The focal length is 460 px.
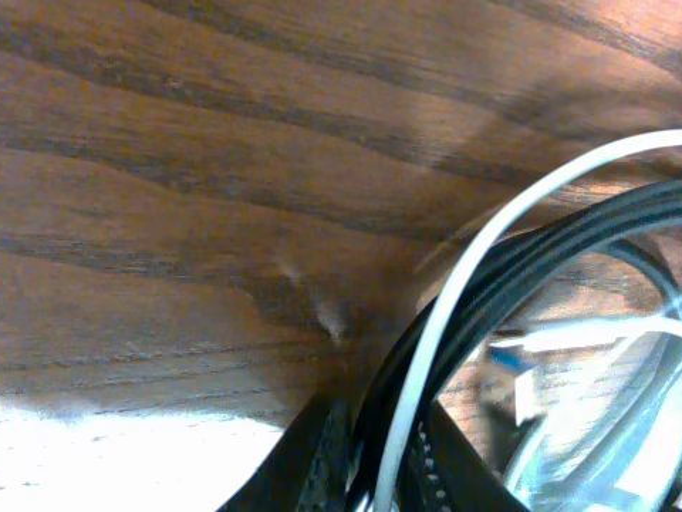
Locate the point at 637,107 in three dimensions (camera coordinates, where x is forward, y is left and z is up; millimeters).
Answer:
(89, -60, 30)

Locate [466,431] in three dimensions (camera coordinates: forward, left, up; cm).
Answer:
(11.5, -3.2, -4.4)

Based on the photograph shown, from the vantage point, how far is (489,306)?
3.39 inches

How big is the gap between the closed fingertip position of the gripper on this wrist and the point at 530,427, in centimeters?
5.7

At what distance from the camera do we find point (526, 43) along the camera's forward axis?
0.248 ft

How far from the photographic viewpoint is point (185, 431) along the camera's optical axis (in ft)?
0.286

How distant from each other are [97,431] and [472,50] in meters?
0.090

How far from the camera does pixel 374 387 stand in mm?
90

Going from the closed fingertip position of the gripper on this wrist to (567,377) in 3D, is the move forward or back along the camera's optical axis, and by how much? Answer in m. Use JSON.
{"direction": "forward", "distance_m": 0.024}

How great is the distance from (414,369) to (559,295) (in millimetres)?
45

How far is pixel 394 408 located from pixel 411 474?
1.3cm

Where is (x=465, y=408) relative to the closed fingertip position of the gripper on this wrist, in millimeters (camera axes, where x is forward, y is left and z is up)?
(15, -25, -3)

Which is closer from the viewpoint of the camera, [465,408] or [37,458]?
[37,458]

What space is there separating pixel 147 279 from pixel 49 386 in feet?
0.078

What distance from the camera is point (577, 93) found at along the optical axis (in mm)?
83

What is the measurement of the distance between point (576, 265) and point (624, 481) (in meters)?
0.101

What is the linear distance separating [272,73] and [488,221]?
0.049 metres

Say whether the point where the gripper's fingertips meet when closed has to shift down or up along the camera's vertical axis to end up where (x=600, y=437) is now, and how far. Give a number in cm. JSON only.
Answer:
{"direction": "down", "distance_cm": 2.2}

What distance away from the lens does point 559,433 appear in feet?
0.423

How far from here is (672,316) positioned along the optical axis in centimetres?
12.3

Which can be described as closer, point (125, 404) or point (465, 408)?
point (125, 404)

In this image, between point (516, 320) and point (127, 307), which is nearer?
point (127, 307)

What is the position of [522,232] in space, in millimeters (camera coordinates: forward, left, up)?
(93, -37, 5)

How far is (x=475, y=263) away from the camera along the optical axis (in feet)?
0.287

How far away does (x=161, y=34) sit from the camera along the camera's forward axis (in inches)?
2.37
